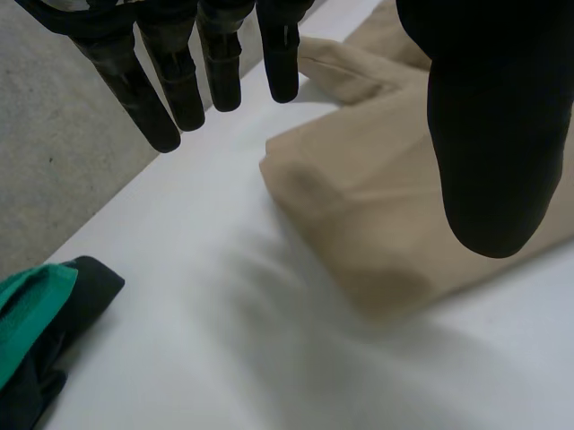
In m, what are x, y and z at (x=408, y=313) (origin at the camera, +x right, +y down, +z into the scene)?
(0.064, 0.051, 0.186)

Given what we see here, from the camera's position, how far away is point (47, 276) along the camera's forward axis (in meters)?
0.261

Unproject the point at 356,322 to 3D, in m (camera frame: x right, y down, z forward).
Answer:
(0.039, 0.059, 0.199)

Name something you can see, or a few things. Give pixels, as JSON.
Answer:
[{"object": "tan cloth", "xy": [387, 197]}]

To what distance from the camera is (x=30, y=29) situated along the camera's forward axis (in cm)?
46.5

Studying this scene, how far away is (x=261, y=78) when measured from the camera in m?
0.611

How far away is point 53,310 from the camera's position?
10.12 inches

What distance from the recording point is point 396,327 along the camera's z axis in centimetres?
18.5

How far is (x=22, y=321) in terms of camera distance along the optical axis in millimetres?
243

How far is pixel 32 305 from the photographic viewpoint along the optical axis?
0.821 feet

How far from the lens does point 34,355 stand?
270 mm
